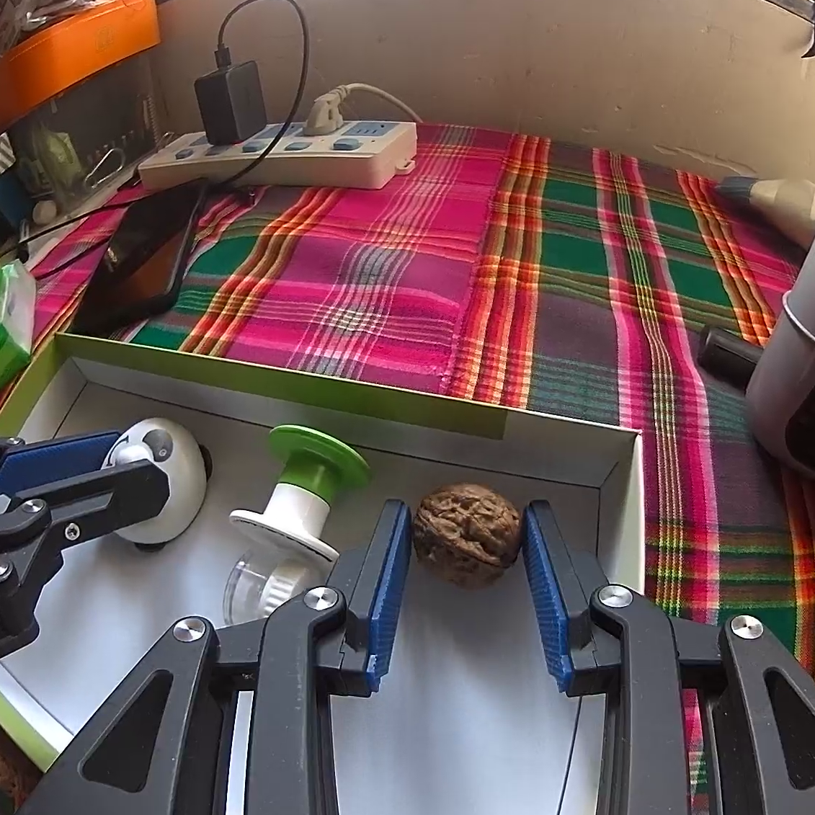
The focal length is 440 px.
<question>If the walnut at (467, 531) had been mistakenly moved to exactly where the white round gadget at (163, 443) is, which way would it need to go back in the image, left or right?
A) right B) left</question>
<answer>A</answer>
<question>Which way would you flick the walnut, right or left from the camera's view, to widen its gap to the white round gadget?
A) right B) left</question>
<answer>A</answer>
